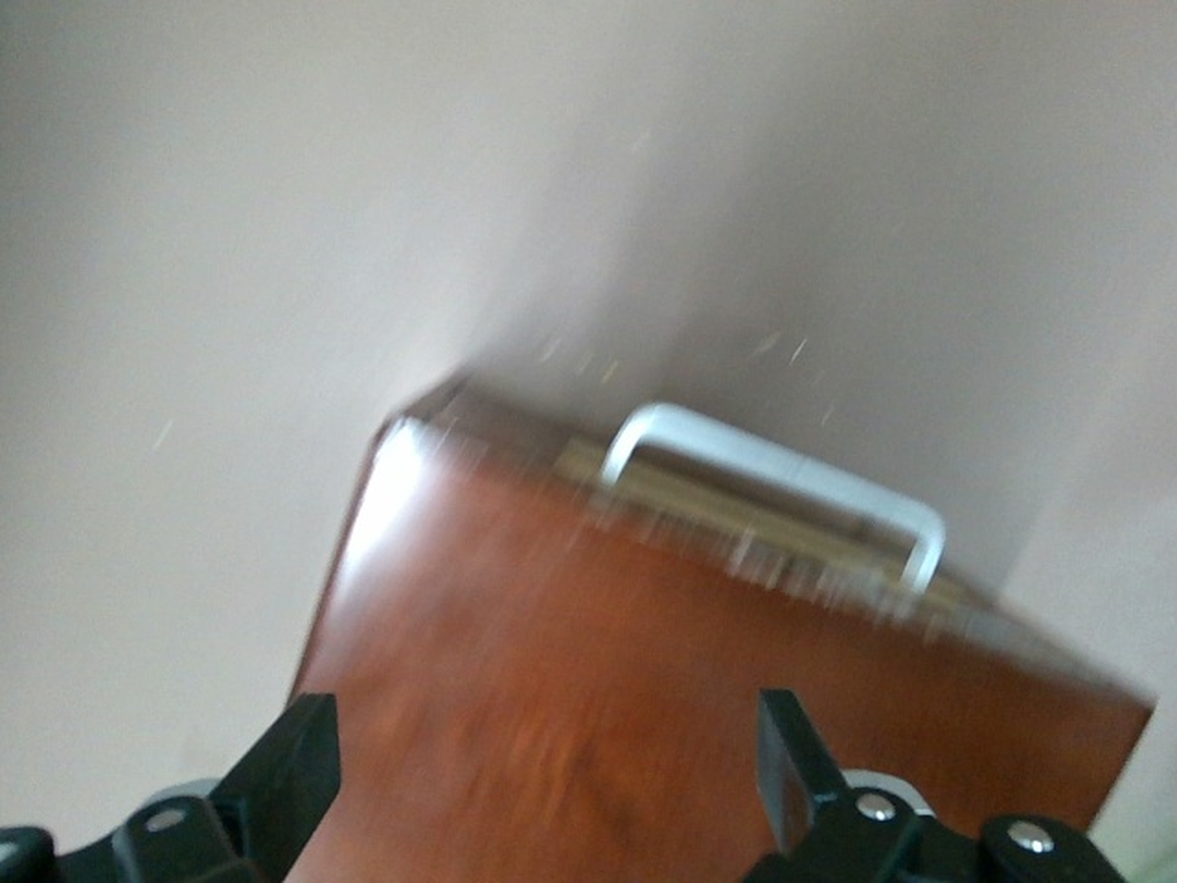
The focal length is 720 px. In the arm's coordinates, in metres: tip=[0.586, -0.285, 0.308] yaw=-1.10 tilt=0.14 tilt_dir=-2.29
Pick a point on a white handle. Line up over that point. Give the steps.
White handle: at (659, 424)
Going straight down, the gripper lands at: (551, 554)
Offset right in the picture: about 0.049 m
Offset up in the picture: about 0.035 m
Picture right, in the arm's axes = (cos(yaw), sin(yaw)) = (cos(-1.10), sin(-1.10)) = (0.454, -0.891)
Picture up, in the arm's axes = (-sin(yaw), cos(yaw)) = (0.891, 0.454)
Move = offset right * picture right + offset up * picture up = 0.049 * (0.454, -0.891) + 0.035 * (0.891, 0.454) = (0.053, -0.028) m
Goal = tip + move = (0.586, -0.285) + (0.053, -0.028) = (0.639, -0.313) m
Length of the move = sqrt(0.053^2 + (-0.028)^2) = 0.060 m
Lined up before the move (within 0.02 m)? 0.060 >= 0.02, so no
